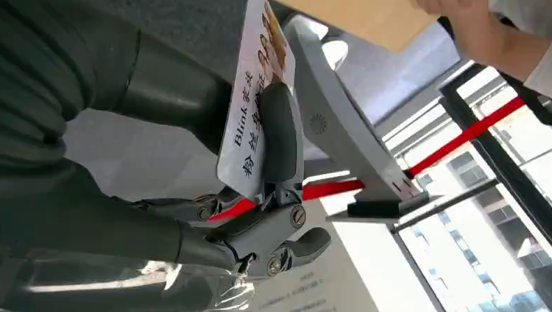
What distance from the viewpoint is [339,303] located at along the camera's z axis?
118.96 inches

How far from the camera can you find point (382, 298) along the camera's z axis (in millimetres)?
2887

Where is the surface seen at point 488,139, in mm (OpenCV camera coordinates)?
(2114, -163, 2977)

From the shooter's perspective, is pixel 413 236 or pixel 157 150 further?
pixel 413 236

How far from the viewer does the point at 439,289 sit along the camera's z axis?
346.4 cm

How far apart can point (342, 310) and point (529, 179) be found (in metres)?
2.169

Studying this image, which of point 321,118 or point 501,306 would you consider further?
point 501,306

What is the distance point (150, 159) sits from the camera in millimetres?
2094

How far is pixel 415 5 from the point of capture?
512 millimetres

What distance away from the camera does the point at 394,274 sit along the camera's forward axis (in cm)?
326.1

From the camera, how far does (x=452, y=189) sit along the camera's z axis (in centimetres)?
336.9

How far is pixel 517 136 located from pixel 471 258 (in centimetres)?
137.6

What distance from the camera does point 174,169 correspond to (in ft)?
7.785

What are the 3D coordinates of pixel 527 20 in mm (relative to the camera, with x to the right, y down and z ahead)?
(664, -358, 791)

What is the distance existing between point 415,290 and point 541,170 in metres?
1.735

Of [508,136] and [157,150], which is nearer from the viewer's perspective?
[157,150]

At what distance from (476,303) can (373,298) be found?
1346 mm
